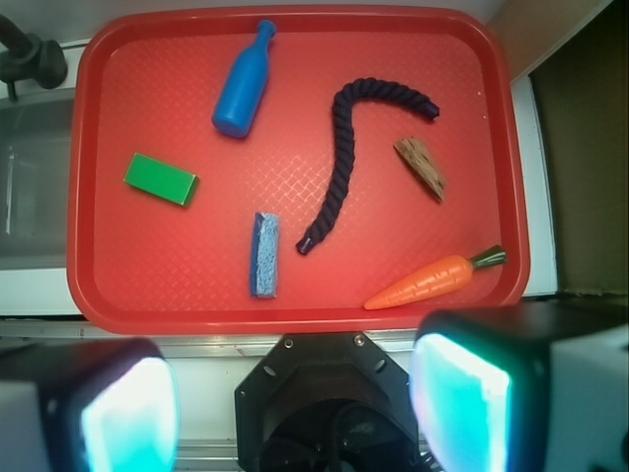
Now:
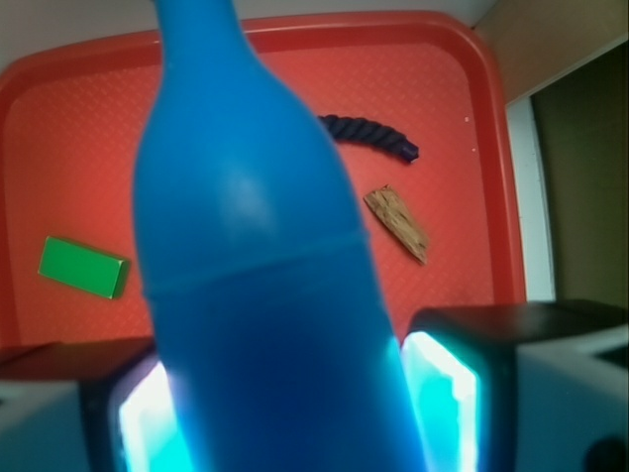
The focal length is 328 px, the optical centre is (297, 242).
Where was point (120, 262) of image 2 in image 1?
[193, 176]
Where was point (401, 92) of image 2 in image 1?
[426, 68]
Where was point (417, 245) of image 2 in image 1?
[437, 182]
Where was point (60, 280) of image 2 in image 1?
[141, 189]
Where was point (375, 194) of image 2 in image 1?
[404, 141]
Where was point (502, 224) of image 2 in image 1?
[508, 175]
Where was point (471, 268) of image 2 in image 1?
[482, 210]
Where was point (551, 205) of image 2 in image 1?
[549, 169]
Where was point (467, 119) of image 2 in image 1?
[479, 93]
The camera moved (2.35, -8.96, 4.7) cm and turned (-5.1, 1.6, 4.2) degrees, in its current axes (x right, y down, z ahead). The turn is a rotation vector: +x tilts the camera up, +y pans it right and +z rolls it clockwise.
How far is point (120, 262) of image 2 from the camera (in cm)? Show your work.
Same point in image 1: (193, 176)
Lens distortion: small
With the camera's turn undone = (193, 176) rotated by (5.1, -1.6, -4.2) degrees = (175, 153)
Parallax in y = 153 - 262 = -109 px
Pixels from centre = 153 - 242 = -89 px
Depth = (focal length × move down - pixels from centre × move ahead) / parallax = (328 × (-8.96) - (-89) × 4.7) / (-109) = (-2938.88 - (-418.3)) / (-109) = -2520.58 / (-109) = 23.1 cm
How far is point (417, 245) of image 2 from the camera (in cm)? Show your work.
Same point in image 1: (437, 182)
Lens distortion: small
With the camera's turn undone = (437, 182) rotated by (5.1, -1.6, -4.2) degrees = (423, 142)
Parallax in y = 142 - 245 = -103 px
Pixels from centre = 142 - 242 = -100 px
Depth = (focal length × move down - pixels from centre × move ahead) / parallax = (328 × (-8.96) - (-100) × 4.7) / (-103) = (-2938.88 - (-470)) / (-103) = -2468.88 / (-103) = 24.0 cm
